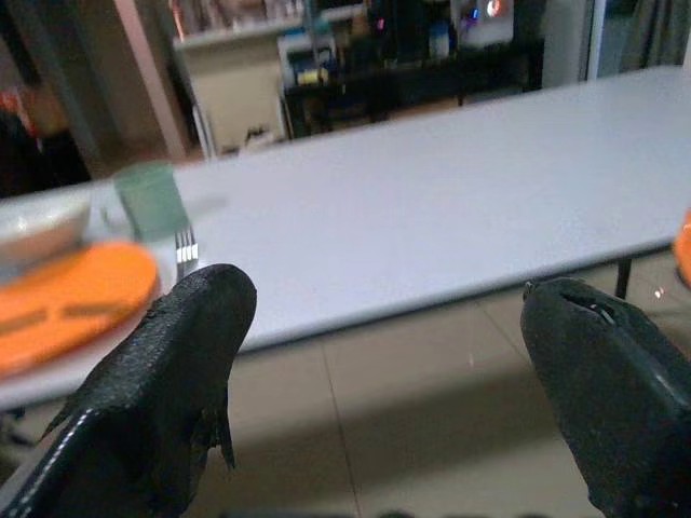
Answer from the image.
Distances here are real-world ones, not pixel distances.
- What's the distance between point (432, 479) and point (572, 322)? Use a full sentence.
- The segment joining point (432, 479) and point (572, 322) has a length of 91.3 cm.
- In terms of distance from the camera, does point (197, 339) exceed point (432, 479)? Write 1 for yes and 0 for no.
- 0
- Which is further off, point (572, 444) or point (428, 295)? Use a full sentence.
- Of point (572, 444) and point (428, 295), the one with the larger depth is point (428, 295).
